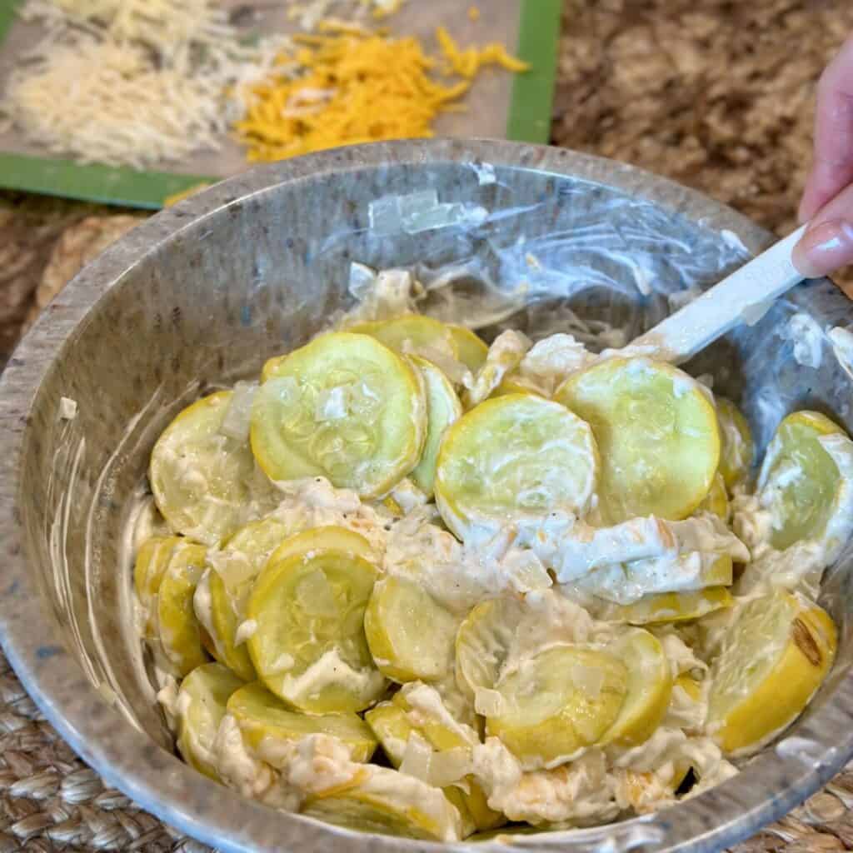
1. Distance of the sliced yellow squash at 340,416 from the lens?
A. 38 in B. 83 in C. 17 in
C.
2. Distance of the chopped onion piece at 239,412 from the lens?
A. 81 in B. 18 in C. 38 in
B.
3. Distance of the white plastic spatula at 725,304 from the lens?
A. 17 in B. 11 in C. 28 in D. 7 in
A.
4. Distance of the shredded cheddar cheese at 356,92 from the lens?
A. 26 in B. 48 in
A.
5. Distance of the point at 174,421 from the lens?
A. 18 in B. 35 in C. 9 in
A.
